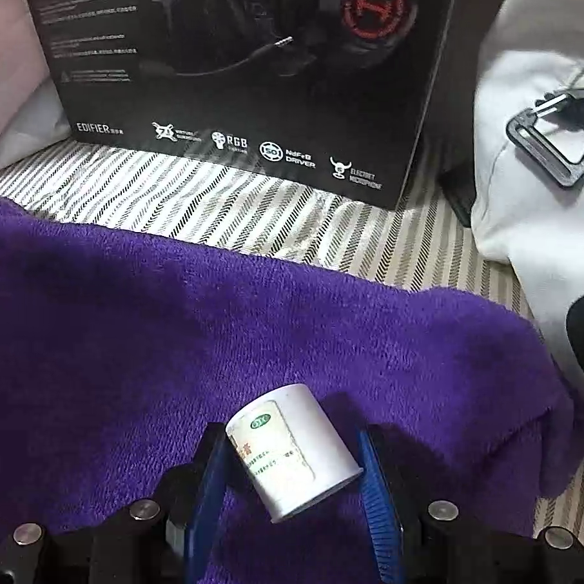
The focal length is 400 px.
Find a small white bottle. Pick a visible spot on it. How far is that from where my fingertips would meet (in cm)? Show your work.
Where the fingertips would meet: at (297, 443), depth ≈ 12.9 cm
Small white bottle: at (296, 454), depth ≈ 9.8 cm
Ahead = object depth − fingertip depth = 9.8 − 12.9 = -3.1 cm
Right of the fingertips ≈ -0.1 cm
Down from the fingertips ≈ -0.6 cm
Distance = √(ahead² + right² + down²) = √((-3.1)² + (-0.1)² + (-0.6)²) = 3.2 cm
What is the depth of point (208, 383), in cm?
13.4
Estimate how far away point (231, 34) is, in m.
0.127
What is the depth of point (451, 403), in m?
0.113
